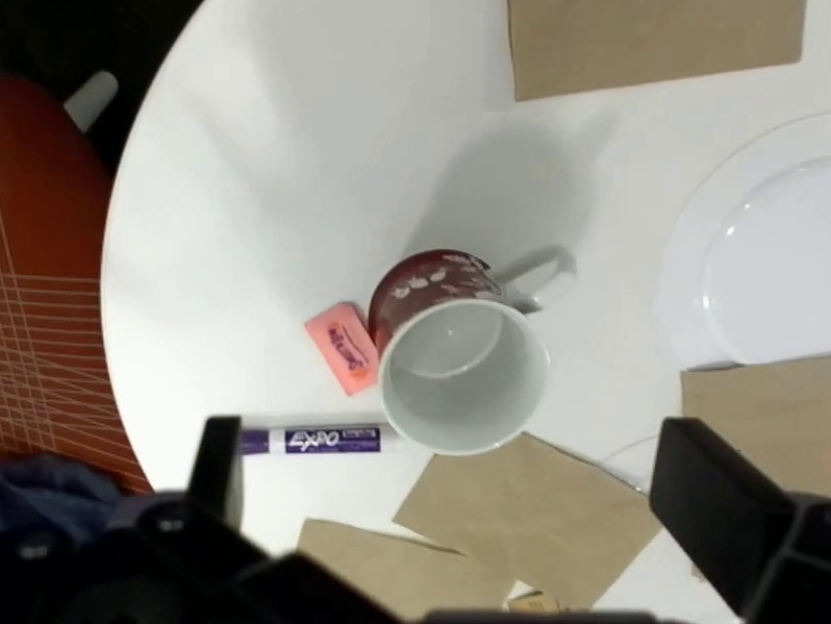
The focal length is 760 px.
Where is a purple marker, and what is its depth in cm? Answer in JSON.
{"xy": [318, 440], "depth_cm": 51.7}
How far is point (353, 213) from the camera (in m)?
0.46
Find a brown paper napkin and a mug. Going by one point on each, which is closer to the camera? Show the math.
Brown paper napkin: at (604, 33), depth: about 42.4 cm
Mug: at (466, 358), depth: about 50.3 cm
Compare the depths: 42.4 < 50.3
Answer: brown paper napkin
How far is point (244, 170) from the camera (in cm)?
45.2
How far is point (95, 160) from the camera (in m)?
0.81
